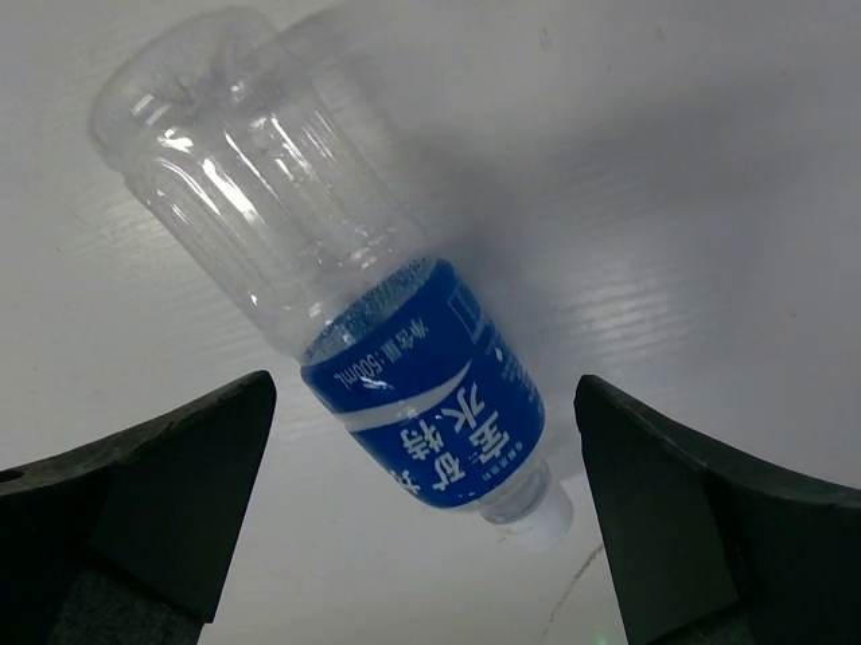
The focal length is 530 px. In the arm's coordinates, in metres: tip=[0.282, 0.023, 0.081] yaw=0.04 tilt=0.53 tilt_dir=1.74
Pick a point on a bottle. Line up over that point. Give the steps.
Bottle: pixel (219, 135)
Where the gripper would land: (423, 379)
Offset right in the picture ≈ -0.079 m
Offset up in the picture ≈ 0.066 m
Picture right, in the arm's axes = (cos(yaw), sin(yaw)) = (cos(0.04), sin(0.04)) = (0.999, 0.040)
Picture up, in the arm's axes = (-sin(yaw), cos(yaw)) = (-0.040, 0.999)
Move = offset right · picture right + offset up · picture up = -0.079 · (0.999, 0.040) + 0.066 · (-0.040, 0.999) = (-0.082, 0.063) m
New position = tip + move = (0.282, 0.023) + (-0.082, 0.063) = (0.200, 0.086) m
Length of the move = √((-0.082)² + 0.063²) = 0.103 m
Lined up to begin with (within 0.02 m)? 0.103 ≥ 0.02, so no
